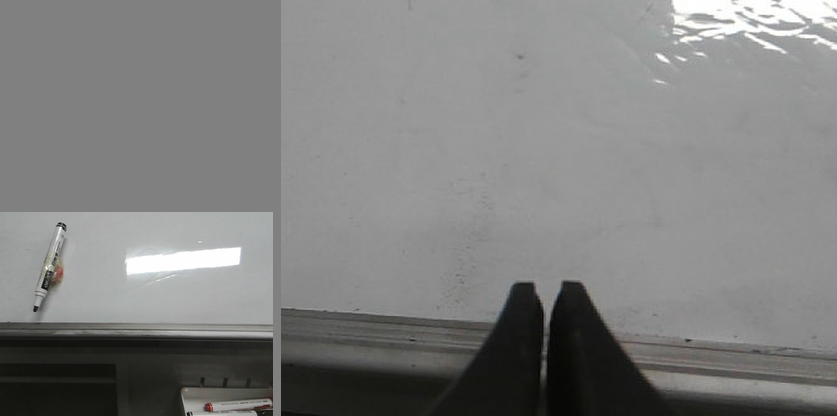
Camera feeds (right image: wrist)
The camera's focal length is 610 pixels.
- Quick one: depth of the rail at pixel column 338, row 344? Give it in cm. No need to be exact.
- 22 centimeters.
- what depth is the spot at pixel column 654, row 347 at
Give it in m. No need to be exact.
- Around 0.21 meters.
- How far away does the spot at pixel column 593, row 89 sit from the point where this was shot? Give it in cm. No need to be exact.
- Somewhere near 23 centimeters.
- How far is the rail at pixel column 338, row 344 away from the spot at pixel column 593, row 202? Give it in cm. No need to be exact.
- ~10 centimeters
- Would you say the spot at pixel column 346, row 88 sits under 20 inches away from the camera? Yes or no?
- yes
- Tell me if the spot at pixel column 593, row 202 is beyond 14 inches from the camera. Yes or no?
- no
